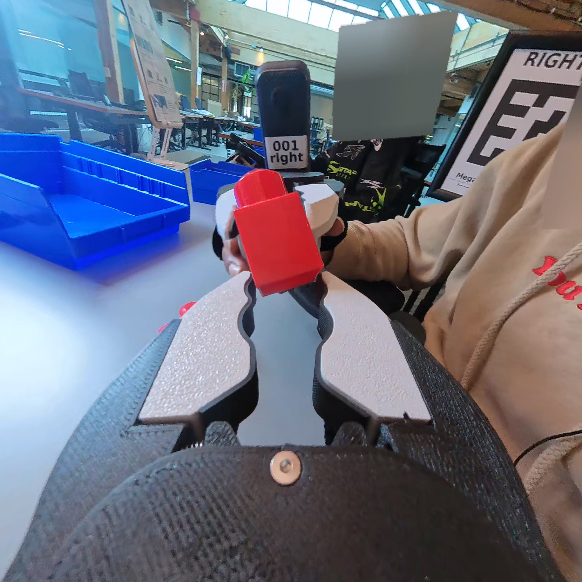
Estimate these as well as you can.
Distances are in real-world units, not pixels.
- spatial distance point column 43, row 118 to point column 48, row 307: 4.53 meters
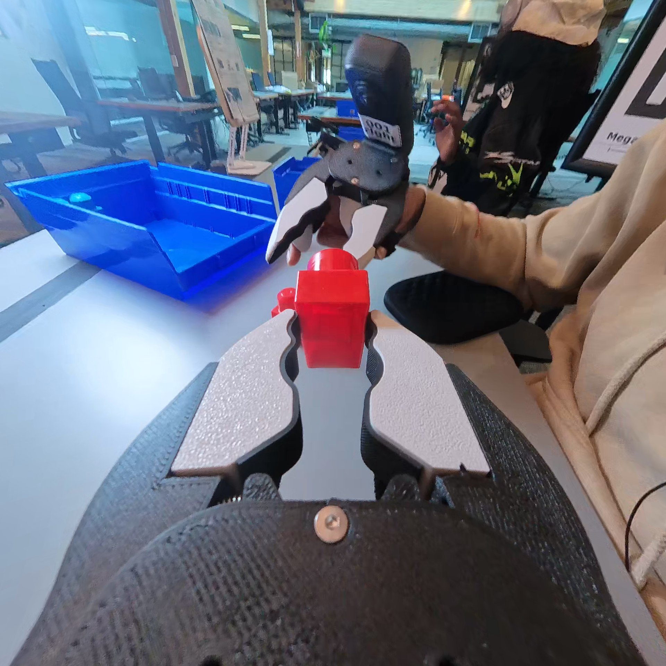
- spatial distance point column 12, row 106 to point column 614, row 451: 6.33 meters
